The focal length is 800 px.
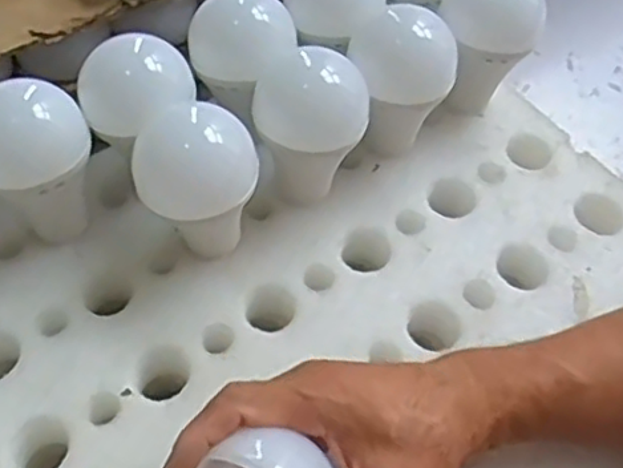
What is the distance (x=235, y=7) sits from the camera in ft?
1.563

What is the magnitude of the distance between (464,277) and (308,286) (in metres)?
0.092

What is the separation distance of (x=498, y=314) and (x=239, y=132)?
0.599ft

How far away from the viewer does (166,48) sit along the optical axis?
455mm

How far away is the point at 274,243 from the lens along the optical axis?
48.4cm

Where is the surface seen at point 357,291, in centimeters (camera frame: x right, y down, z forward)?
(2.6, 3.3, 46.9)

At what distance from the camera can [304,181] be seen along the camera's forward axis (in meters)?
0.502

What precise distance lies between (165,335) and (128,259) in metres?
0.056

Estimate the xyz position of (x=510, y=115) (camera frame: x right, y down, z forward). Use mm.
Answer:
(137, -83, 553)

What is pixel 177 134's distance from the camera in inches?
16.35

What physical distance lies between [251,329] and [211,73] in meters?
0.152

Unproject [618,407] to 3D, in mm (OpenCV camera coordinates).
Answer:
(144, 80, 386)

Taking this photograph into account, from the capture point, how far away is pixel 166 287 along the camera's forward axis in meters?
0.464

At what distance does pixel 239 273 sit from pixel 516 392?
0.573 ft

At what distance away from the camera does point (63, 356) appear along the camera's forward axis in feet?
1.435

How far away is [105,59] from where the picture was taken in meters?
0.449

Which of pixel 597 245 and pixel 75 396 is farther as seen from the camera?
pixel 597 245

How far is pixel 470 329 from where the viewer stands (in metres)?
0.462

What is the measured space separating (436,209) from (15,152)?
0.831 feet
